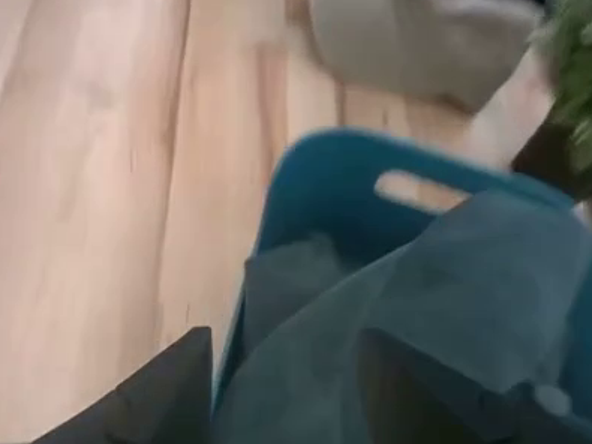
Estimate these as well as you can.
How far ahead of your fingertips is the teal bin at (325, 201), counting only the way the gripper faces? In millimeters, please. 198 millimeters
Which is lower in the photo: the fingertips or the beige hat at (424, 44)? the fingertips
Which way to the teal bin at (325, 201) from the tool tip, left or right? right
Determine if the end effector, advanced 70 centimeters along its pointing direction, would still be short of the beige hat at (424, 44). no
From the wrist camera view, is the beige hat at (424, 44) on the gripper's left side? no
